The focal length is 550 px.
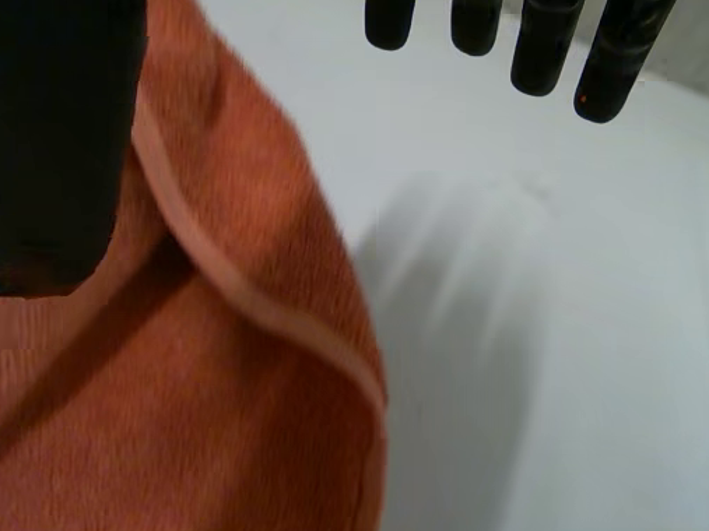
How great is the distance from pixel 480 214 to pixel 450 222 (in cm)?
2.3

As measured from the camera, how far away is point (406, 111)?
1.214 feet

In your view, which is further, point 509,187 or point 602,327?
point 509,187

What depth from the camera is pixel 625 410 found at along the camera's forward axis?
0.23 meters

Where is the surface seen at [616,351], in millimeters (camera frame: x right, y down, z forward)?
(121, 40, 253)

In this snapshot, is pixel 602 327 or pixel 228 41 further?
pixel 228 41

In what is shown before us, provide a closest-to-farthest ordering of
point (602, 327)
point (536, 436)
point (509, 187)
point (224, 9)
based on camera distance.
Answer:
1. point (536, 436)
2. point (602, 327)
3. point (509, 187)
4. point (224, 9)

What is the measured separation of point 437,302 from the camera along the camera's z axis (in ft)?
0.81

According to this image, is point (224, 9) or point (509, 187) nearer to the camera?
point (509, 187)

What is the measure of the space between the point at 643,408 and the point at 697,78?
1.722 feet

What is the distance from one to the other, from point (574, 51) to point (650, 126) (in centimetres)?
16.2

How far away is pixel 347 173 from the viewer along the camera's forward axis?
30.1 centimetres

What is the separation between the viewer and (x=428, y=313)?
24.1 cm

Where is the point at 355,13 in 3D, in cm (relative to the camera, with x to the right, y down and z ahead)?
(0.1, -22.9, 48.7)

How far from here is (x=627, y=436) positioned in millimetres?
220

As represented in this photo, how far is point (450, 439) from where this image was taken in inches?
7.89

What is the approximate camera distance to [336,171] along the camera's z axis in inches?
11.80

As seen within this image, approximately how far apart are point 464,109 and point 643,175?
141mm

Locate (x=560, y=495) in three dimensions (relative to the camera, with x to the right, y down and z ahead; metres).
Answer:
(0.072, 0.081, 0.195)

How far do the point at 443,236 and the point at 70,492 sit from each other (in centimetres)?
19.3

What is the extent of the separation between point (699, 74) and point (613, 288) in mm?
456

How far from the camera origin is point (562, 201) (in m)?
0.34

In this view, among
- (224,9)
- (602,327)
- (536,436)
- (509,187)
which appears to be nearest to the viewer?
(536,436)
